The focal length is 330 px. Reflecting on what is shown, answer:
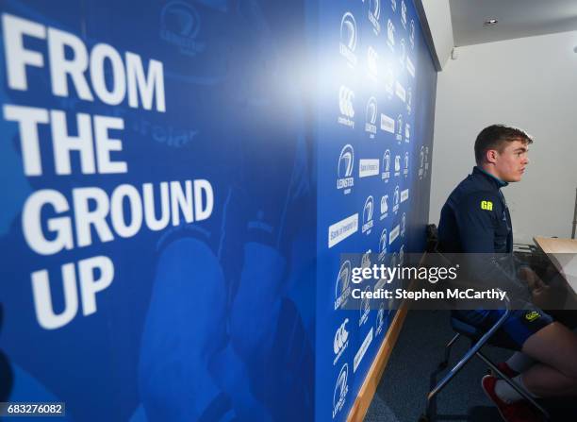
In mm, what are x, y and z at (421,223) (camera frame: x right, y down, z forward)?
(1585, 146, 3959)

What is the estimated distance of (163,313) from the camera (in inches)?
23.2

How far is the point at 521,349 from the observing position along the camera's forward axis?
1450mm

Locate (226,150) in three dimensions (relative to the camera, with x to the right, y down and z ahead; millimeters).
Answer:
(-133, -130, 719)

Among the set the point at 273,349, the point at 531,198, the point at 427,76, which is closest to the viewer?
the point at 273,349

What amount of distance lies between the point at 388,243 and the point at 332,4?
1.54 meters

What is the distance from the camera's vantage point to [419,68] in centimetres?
292

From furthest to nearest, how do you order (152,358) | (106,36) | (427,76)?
(427,76) > (152,358) > (106,36)

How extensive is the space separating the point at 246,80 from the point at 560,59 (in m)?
4.70

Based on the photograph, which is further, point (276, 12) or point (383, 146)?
point (383, 146)

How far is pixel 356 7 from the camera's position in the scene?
4.20 feet

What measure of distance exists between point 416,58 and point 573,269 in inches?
75.4

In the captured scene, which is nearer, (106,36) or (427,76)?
(106,36)

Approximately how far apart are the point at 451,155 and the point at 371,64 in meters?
3.45

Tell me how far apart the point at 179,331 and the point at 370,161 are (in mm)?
1261

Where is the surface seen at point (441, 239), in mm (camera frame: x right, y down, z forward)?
(810, 150, 1763)

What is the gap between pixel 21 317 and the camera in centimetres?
39

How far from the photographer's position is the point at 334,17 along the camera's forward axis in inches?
42.9

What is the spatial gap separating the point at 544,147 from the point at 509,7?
1776 millimetres

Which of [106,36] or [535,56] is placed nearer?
[106,36]

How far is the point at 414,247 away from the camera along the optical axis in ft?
11.2

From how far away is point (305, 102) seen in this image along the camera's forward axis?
986 mm

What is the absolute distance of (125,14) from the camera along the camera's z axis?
0.49 m
